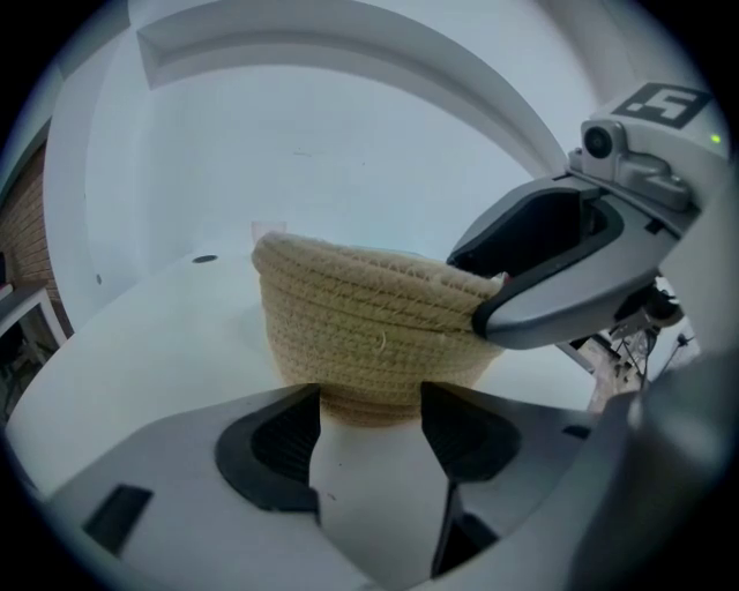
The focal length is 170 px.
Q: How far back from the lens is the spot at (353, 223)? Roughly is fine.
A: 20 inches
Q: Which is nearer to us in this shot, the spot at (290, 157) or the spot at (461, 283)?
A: The spot at (461, 283)
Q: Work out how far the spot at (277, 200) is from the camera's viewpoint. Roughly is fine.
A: 16 inches
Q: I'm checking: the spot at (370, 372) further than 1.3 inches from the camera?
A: Yep
